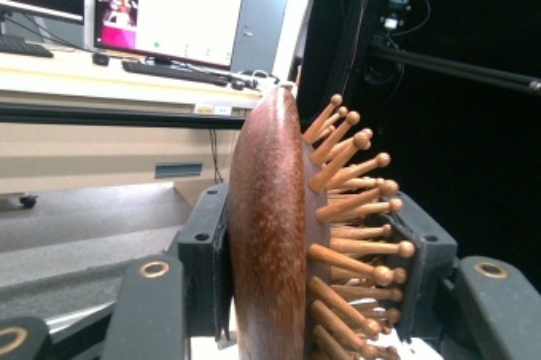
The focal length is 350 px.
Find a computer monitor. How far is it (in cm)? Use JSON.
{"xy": [180, 29], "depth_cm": 150.8}
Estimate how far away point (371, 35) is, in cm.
125.5
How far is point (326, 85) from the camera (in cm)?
134.1
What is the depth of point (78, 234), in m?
1.51
